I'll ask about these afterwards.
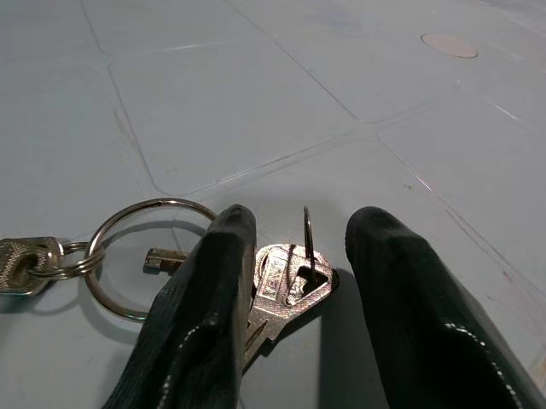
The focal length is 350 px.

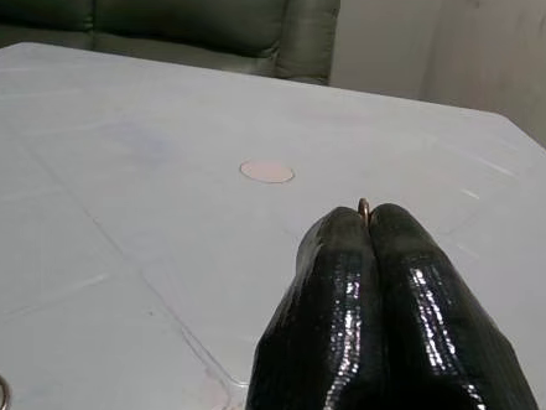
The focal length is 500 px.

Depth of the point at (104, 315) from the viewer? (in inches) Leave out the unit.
9.5
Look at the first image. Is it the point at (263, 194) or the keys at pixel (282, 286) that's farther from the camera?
point at (263, 194)
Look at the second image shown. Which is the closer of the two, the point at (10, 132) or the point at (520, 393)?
point at (520, 393)
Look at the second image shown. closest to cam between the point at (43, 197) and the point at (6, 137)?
point at (43, 197)
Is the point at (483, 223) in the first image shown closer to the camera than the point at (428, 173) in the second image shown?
Yes.
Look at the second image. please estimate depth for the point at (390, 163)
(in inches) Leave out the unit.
19.3
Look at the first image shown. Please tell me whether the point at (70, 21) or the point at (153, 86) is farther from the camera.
point at (70, 21)
